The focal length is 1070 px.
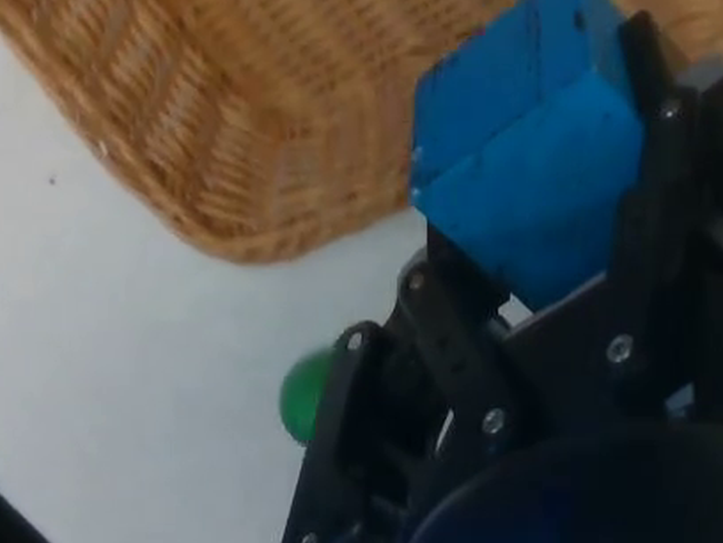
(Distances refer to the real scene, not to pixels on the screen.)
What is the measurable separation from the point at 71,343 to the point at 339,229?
0.655ft

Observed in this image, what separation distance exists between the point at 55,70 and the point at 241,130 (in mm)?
76

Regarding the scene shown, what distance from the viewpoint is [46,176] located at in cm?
47.9

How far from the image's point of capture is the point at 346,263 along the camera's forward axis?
474mm

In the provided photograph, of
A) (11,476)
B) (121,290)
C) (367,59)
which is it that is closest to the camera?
(367,59)

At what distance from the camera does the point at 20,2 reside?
0.367 m

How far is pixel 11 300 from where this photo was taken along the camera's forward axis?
1.724 ft

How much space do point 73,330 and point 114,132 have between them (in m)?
0.171

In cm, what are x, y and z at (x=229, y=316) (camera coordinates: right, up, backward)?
(-6.1, -2.1, -50.5)

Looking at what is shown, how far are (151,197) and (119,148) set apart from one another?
0.069 ft

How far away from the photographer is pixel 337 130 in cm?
41.0

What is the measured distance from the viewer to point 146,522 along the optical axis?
602 millimetres

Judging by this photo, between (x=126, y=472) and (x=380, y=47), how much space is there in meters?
0.295

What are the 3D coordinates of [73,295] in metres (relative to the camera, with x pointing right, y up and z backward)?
(-0.134, -0.011, -0.516)

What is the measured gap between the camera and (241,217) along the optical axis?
408mm

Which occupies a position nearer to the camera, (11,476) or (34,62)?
(34,62)

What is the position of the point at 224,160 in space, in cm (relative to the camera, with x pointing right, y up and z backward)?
(-5.2, 4.2, -41.5)

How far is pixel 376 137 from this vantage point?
1.286ft

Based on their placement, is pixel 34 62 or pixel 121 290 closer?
pixel 34 62

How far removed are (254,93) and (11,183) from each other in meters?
0.132

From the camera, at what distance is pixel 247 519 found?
585 mm

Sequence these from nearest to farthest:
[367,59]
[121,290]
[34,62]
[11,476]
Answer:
[34,62], [367,59], [121,290], [11,476]
